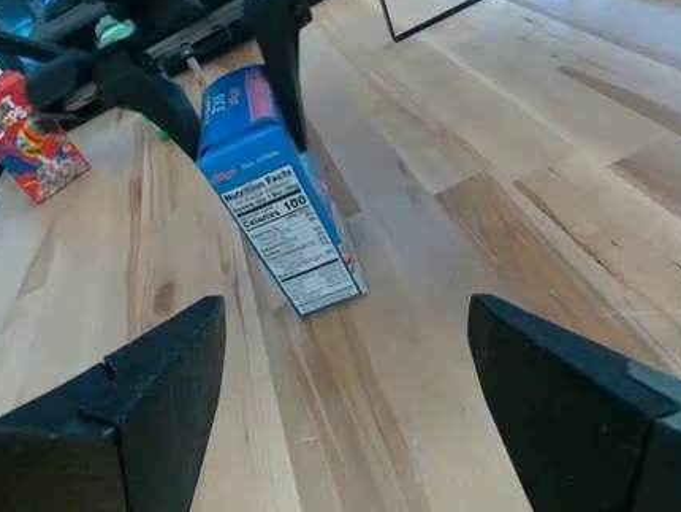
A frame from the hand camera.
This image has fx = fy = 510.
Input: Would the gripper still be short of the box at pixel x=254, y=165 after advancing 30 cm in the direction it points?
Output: No
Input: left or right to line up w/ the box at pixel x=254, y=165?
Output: left
